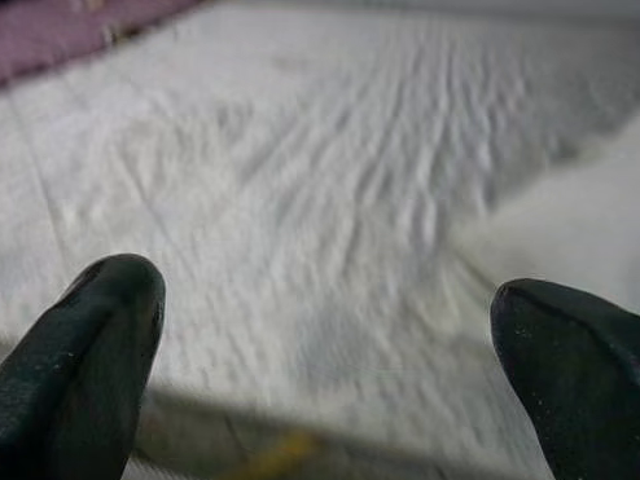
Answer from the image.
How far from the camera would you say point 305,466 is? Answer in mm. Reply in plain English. In this image, the depth of point 305,466 is roughly 343 mm.
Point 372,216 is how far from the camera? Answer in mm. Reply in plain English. Seen from the camera, point 372,216 lies at a depth of 566 mm.
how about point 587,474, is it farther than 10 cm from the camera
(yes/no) No.
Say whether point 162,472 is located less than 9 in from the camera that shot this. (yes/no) No.
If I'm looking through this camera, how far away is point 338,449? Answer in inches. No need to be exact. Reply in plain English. In this image, the depth of point 338,449 is roughly 13 in.
